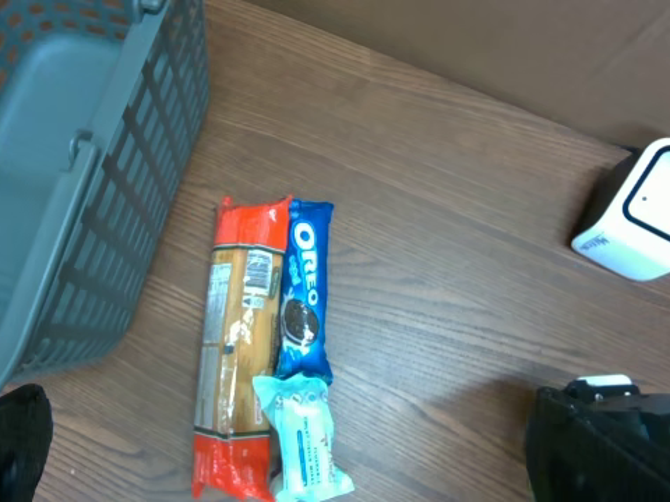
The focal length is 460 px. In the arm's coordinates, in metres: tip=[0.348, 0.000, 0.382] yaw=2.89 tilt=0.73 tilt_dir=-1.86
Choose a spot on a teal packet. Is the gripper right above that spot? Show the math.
Teal packet: at (310, 481)
Where the gripper would land: (267, 384)
Gap right in the image ≈ 0.040 m
Gap up in the image ≈ -0.085 m
Image right, in the arm's axes = (cos(yaw), sin(yaw)) = (cos(2.89), sin(2.89)) = (-0.969, 0.249)
Image up, in the arm's axes = (-sin(yaw), cos(yaw)) = (-0.249, -0.969)
Move = gap right · image right + gap up · image up = 0.040 · (-0.969, 0.249) + (-0.085) · (-0.249, -0.969) = (-0.018, 0.092) m
New position = tip + move = (0.348, 0.000) + (-0.018, 0.092) = (0.330, 0.092) m
Length of the move = √((-0.018)² + 0.092²) = 0.094 m
Lined up (within 0.02 m)? 0.094 ≥ 0.02, so no
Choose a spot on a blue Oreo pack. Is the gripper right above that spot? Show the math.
Blue Oreo pack: at (303, 283)
Where the gripper would land: (267, 384)
Gap right in the image ≈ 0.035 m
Gap up in the image ≈ 0.100 m
Image right, in the arm's axes = (cos(yaw), sin(yaw)) = (cos(2.89), sin(2.89)) = (-0.969, 0.249)
Image up, in the arm's axes = (-sin(yaw), cos(yaw)) = (-0.249, -0.969)
Move = gap right · image right + gap up · image up = 0.035 · (-0.969, 0.249) + 0.100 · (-0.249, -0.969) = (-0.059, -0.088) m
New position = tip + move = (0.348, 0.000) + (-0.059, -0.088) = (0.289, -0.088) m
Length of the move = √((-0.059)² + (-0.088)²) = 0.106 m
Lined up (within 0.02 m)? 0.106 ≥ 0.02, so no
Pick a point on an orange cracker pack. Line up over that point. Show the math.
Orange cracker pack: at (239, 354)
Where the gripper would land: (267, 384)
Gap right in the image ≈ -0.028 m
Gap up in the image ≈ 0.027 m
Image right, in the arm's axes = (cos(yaw), sin(yaw)) = (cos(2.89), sin(2.89)) = (-0.969, 0.249)
Image up, in the arm's axes = (-sin(yaw), cos(yaw)) = (-0.249, -0.969)
Move = gap right · image right + gap up · image up = -0.028 · (-0.969, 0.249) + 0.027 · (-0.249, -0.969) = (0.020, -0.033) m
New position = tip + move = (0.348, 0.000) + (0.020, -0.033) = (0.368, -0.033) m
Length of the move = √(0.020² + (-0.033)²) = 0.039 m
Lined up to begin with (within 0.02 m)? 0.039 ≥ 0.02, so no
